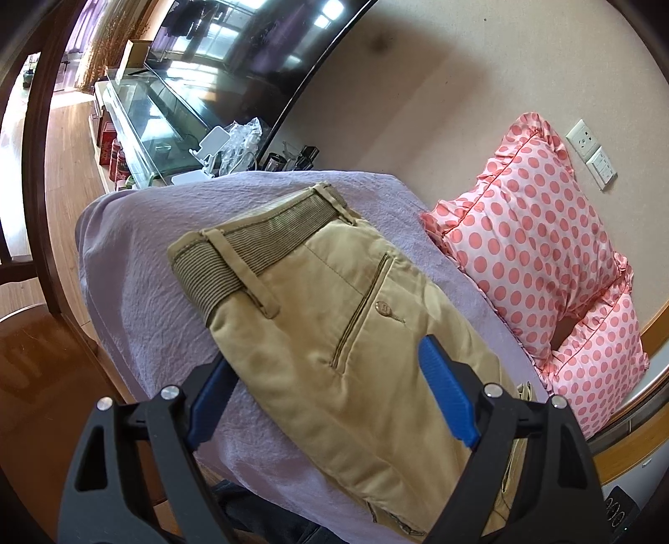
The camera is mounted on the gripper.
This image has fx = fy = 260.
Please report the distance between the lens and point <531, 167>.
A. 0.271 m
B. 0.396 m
B

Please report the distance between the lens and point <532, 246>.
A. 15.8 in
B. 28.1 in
A

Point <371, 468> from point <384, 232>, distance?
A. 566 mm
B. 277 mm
B

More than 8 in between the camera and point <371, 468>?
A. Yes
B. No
B

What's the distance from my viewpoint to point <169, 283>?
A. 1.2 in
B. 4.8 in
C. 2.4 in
B

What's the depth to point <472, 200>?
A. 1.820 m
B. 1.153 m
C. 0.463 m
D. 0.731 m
C

